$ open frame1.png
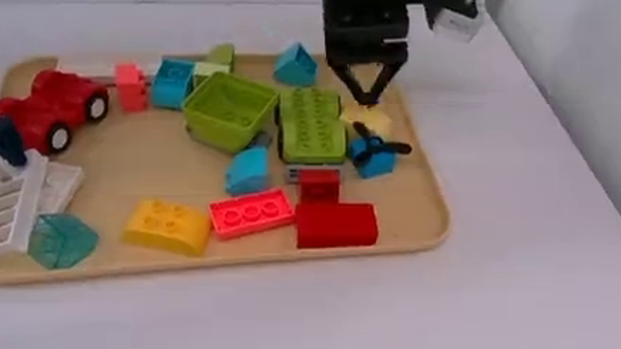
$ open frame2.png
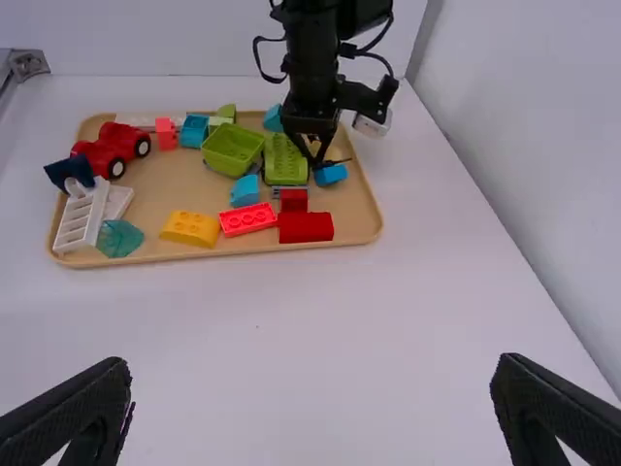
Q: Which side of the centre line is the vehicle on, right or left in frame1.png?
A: left
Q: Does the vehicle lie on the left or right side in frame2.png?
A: left
